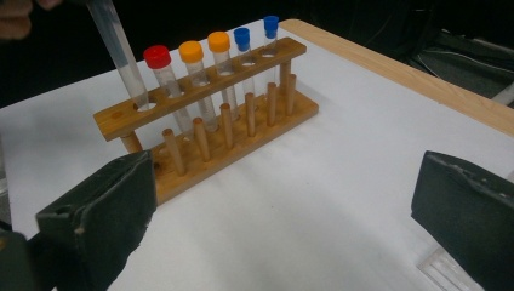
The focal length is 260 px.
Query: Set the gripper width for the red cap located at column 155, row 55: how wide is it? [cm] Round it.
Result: It's about 2 cm across.
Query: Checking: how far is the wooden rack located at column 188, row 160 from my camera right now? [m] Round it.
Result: Estimated at 0.29 m.
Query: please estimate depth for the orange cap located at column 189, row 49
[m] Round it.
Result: About 0.23 m from the camera.
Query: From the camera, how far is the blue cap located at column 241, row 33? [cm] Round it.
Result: Roughly 26 cm from the viewpoint.
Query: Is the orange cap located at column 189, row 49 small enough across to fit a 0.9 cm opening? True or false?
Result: False.
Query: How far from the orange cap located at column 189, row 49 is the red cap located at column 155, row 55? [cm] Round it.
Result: approx 3 cm
